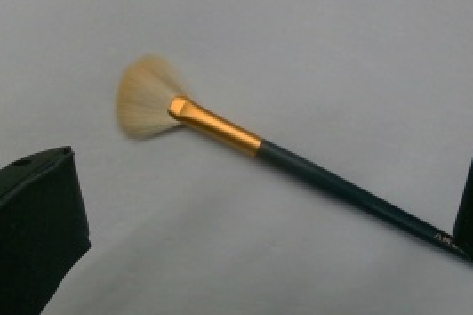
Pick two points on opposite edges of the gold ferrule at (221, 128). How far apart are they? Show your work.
Actual span ≈ 3.6 cm
Edge pixels: (170, 103), (258, 147)
Span in pixels = √((258 - 170)² + (147 - 103)²) = 98 px
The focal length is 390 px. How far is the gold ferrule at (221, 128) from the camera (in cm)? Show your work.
Distance = focal length × actual span / span in pixels = 390 × 3.6 / 98 = 14.3 cm
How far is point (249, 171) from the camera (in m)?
0.144
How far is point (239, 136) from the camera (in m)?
0.141
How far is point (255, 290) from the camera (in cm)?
13.7
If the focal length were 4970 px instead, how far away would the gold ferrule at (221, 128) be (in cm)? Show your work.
Distance = focal length × actual span / span in pixels = 4970 × 3.6 / 98 = 182.6 cm
